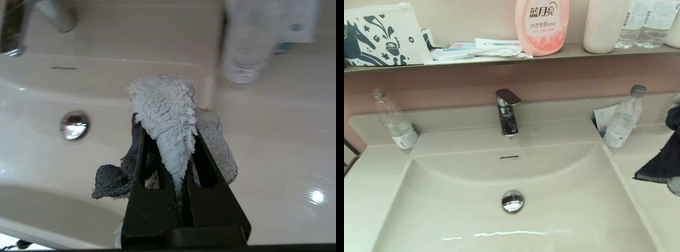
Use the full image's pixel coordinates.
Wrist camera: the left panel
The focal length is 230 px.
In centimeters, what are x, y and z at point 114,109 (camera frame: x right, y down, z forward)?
(-12.3, -3.7, 51.3)

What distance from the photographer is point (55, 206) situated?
46.5 centimetres

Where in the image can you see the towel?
(169, 115)

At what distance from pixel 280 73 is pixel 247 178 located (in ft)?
0.644

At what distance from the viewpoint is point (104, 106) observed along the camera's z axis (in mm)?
523

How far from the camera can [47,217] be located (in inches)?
16.60

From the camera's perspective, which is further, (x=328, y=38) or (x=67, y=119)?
(x=67, y=119)

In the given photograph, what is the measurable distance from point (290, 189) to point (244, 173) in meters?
0.073

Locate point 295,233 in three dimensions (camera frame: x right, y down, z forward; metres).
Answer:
(0.196, 0.166, 0.360)

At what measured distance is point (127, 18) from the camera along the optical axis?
422 mm

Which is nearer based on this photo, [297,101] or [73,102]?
[297,101]

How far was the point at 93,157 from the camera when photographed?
1.629ft

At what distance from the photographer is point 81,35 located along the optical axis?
436 mm

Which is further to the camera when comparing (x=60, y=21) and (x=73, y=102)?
(x=73, y=102)

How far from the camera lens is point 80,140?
0.516m

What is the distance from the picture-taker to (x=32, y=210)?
0.440 metres

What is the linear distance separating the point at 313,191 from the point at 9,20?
533mm

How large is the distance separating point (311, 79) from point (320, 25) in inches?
3.87
